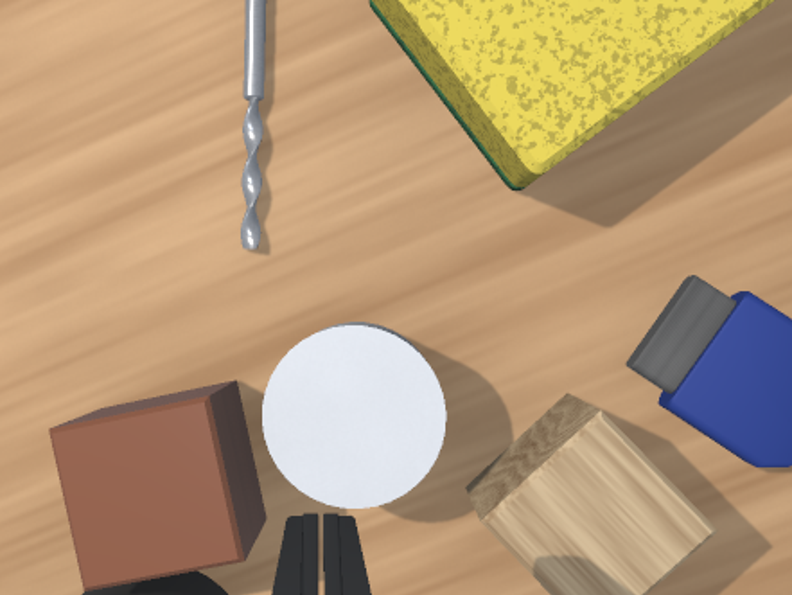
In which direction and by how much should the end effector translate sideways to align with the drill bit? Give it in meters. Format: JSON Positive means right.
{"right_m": -0.017}
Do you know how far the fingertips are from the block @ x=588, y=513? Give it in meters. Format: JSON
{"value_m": 0.082}
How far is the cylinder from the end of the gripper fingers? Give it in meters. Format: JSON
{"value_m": 0.070}
